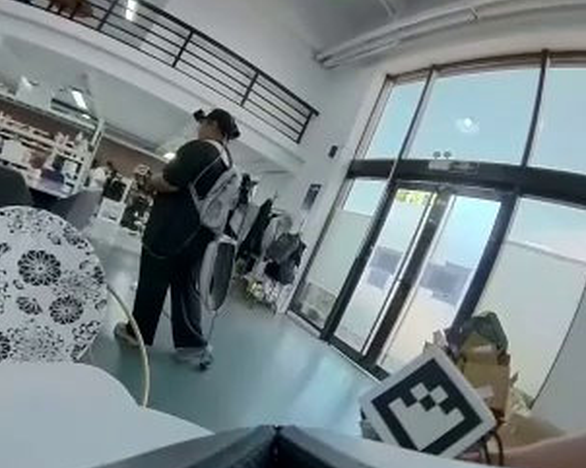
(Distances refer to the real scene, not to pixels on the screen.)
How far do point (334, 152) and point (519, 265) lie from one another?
9.675 ft

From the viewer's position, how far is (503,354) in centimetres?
173.3

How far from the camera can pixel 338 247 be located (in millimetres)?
4220

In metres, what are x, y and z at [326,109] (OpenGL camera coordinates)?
(0.599, 2.164, -5.048)

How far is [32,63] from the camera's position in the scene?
316.5cm

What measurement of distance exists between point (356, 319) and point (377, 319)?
322mm

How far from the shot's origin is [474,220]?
9.829 ft

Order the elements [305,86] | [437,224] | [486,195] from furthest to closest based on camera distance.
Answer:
[305,86] > [437,224] > [486,195]

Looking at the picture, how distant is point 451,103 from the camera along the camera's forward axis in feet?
12.034

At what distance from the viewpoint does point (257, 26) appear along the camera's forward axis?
173.61 inches

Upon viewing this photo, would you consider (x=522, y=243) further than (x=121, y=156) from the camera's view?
No

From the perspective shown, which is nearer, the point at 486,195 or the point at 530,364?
the point at 530,364

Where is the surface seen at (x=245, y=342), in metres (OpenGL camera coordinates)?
(-0.446, -1.028, -2.616)

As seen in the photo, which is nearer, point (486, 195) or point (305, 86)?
point (486, 195)

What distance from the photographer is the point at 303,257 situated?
4.384 m

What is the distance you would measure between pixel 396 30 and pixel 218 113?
12.201ft

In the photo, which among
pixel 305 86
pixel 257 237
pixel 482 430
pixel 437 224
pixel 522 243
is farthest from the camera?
pixel 305 86

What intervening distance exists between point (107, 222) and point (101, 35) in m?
3.329

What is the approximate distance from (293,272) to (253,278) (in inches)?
23.00

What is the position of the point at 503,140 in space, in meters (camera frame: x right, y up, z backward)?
(2.358, 1.116, -2.979)

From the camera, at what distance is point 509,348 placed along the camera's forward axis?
2265 mm

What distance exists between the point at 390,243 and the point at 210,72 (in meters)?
3.637

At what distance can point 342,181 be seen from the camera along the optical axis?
451.7cm
